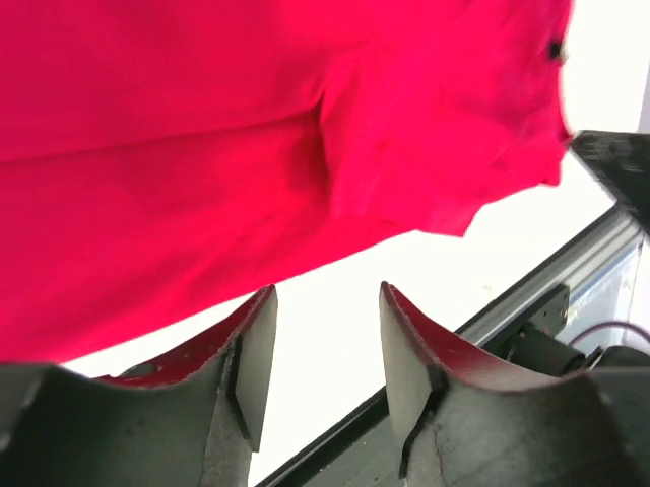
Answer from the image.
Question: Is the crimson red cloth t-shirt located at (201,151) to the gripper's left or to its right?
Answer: left

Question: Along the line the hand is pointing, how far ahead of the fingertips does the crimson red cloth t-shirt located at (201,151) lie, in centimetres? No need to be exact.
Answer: 8 cm

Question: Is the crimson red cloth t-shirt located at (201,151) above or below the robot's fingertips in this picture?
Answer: above

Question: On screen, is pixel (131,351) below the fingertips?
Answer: yes

